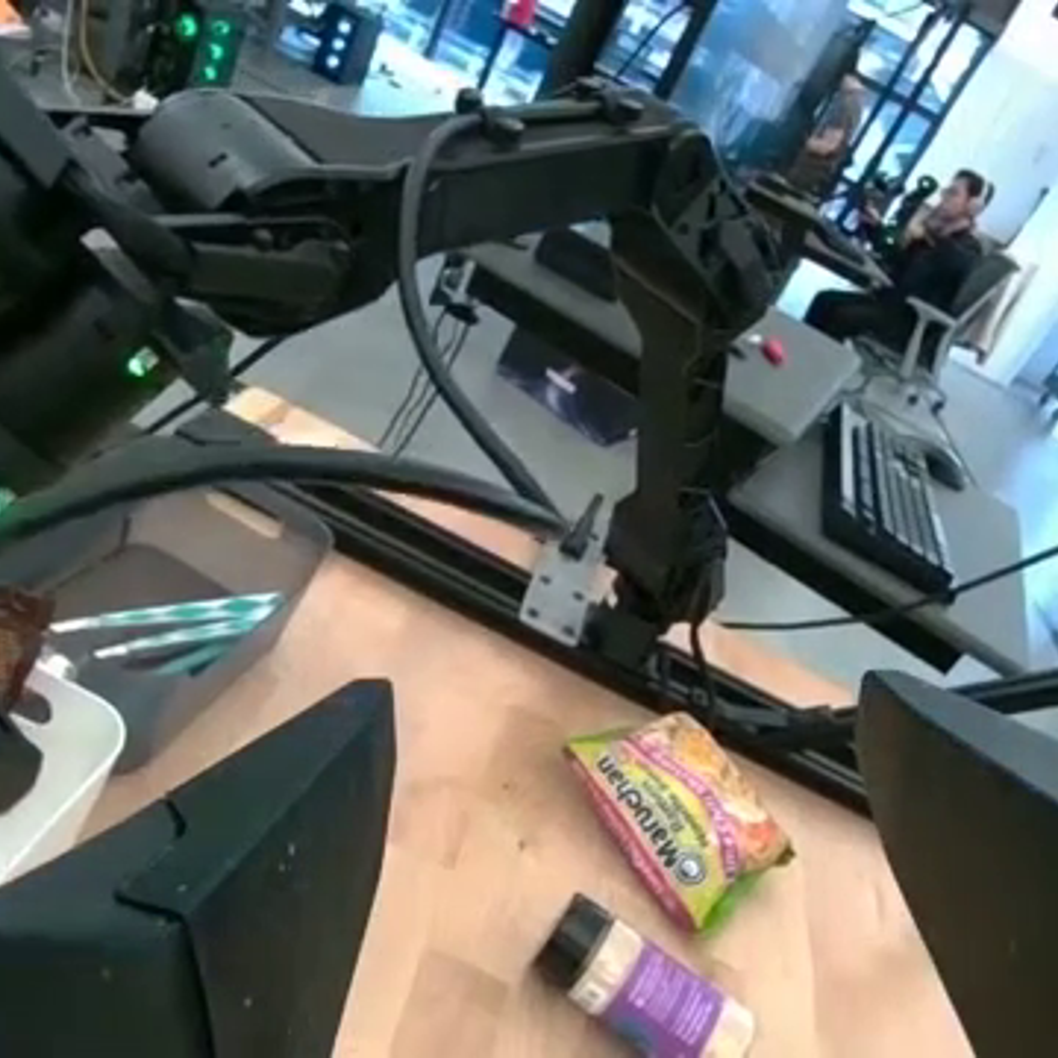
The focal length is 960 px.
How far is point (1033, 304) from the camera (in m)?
5.050
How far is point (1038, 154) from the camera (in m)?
4.798
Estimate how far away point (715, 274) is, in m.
0.459
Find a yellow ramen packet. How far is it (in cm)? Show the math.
Position in the image: (695, 833)
Endpoints: (621, 730), (740, 894)
Span in the image = √((740 - 621)² + (894 - 730)²) = 203 px
Real span ≈ 12.5 cm
Depth = focal length × real span / span in the image = 960 × 12.5 / 203 = 59.1 cm
